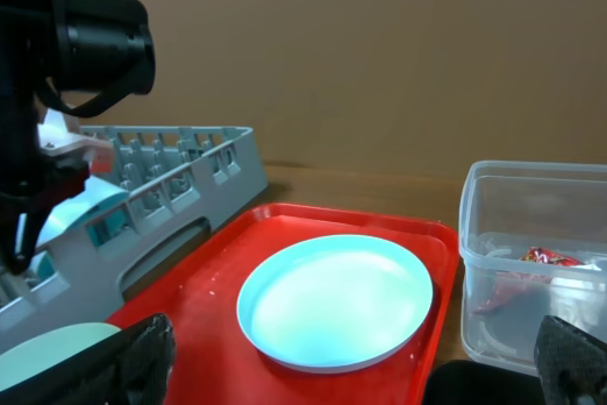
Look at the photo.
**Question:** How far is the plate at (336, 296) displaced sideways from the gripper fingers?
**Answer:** 0.8 in left

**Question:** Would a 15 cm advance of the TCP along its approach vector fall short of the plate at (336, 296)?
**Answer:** yes

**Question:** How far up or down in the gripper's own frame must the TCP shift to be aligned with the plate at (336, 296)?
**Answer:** 7.0 in down

